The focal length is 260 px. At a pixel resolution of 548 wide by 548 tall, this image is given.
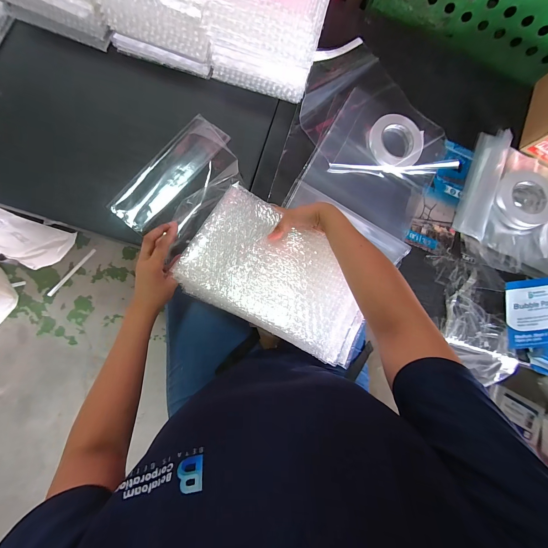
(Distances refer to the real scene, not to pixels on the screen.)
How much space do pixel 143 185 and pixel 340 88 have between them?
0.465 metres

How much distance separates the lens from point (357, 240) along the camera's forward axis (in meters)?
0.382

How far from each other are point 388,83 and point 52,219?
76.1 centimetres

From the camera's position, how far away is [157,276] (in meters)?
0.415

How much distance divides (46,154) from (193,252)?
0.375m

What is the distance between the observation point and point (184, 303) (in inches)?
20.15

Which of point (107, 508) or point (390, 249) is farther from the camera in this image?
point (390, 249)

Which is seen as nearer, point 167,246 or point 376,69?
point 167,246

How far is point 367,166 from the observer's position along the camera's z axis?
580mm

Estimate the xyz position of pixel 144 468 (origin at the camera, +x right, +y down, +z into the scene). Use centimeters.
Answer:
(-10.8, 16.2, 21.8)

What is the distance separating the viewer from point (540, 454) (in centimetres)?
129.4

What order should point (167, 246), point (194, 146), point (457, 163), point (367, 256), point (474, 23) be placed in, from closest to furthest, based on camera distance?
1. point (367, 256)
2. point (167, 246)
3. point (194, 146)
4. point (457, 163)
5. point (474, 23)

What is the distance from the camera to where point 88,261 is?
1153 millimetres

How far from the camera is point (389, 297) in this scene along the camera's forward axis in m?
0.330

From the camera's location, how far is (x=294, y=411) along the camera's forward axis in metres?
0.267

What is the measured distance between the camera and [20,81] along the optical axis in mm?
491

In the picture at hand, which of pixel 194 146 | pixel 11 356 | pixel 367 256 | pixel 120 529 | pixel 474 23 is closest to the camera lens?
pixel 120 529

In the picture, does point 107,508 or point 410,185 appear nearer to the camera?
point 107,508

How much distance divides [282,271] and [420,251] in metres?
0.346

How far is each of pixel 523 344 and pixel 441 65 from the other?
0.667 m

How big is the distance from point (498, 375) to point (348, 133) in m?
0.655

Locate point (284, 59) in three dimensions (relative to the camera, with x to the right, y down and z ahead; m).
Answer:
(0.017, -0.367, 0.447)

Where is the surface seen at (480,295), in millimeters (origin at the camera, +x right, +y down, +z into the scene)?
(459, 49, 579)
